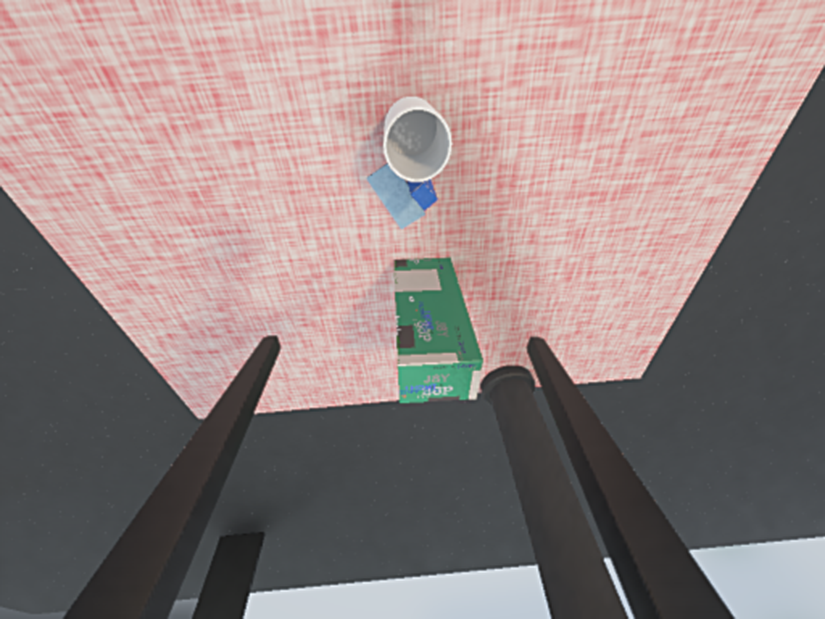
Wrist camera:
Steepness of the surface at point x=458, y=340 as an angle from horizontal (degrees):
90
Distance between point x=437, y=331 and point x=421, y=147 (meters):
0.179
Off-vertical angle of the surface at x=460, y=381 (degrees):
90
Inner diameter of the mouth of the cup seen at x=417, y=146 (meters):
0.047
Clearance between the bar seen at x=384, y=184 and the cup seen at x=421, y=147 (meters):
0.008
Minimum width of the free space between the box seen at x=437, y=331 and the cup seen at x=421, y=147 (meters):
0.113
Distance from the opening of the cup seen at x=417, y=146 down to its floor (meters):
0.076
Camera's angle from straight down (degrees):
38
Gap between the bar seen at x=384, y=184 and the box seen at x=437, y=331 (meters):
0.039
